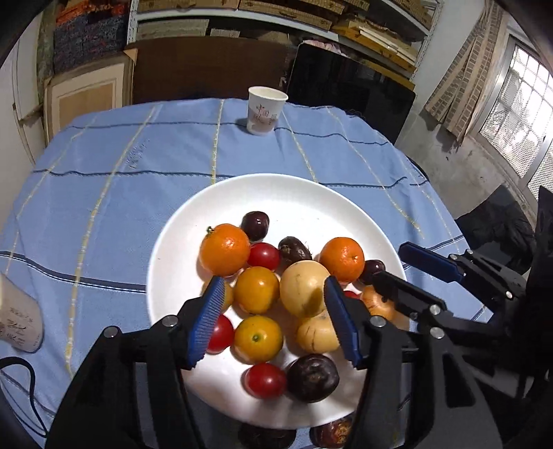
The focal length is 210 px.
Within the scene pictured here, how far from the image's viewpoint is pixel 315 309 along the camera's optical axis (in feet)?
0.45

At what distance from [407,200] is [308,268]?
1.006ft

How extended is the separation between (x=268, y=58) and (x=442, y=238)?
116.0 centimetres

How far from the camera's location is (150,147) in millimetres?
289

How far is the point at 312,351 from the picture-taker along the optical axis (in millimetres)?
143

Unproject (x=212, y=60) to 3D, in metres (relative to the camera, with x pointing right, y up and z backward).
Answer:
(-0.320, 0.873, -0.824)

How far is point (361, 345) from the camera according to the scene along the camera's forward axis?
65mm

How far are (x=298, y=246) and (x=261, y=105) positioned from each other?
0.27 meters

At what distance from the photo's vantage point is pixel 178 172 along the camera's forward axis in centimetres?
26.7

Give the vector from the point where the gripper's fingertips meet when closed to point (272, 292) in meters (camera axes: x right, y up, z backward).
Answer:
(0.000, -0.015, -0.027)

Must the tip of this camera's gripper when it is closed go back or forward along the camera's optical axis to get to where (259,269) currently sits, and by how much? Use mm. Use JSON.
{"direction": "forward", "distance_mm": 33}

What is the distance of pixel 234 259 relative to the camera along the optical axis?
162 mm

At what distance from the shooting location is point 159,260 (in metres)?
0.15

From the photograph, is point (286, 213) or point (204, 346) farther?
point (286, 213)

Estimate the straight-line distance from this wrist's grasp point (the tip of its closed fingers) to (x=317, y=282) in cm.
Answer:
3.1

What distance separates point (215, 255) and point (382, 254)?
7.42 inches

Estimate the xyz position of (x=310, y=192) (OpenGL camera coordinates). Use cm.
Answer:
(4.4, 4.2, -25.4)

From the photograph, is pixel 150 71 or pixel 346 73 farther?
pixel 346 73

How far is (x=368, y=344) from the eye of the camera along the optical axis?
0.215 feet

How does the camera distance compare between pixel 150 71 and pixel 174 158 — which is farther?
pixel 150 71

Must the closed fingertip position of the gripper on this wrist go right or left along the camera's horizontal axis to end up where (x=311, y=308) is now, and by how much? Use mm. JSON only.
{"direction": "right", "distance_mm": 26}

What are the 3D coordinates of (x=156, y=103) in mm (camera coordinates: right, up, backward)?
(-280, 299, -389)

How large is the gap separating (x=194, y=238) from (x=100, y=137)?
0.33 metres

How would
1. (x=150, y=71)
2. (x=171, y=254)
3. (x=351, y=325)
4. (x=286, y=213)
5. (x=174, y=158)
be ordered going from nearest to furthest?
(x=351, y=325) < (x=171, y=254) < (x=286, y=213) < (x=174, y=158) < (x=150, y=71)

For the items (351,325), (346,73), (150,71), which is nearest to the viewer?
(351,325)

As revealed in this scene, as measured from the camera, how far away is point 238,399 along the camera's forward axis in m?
0.11

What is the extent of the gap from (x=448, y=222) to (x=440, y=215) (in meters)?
0.03
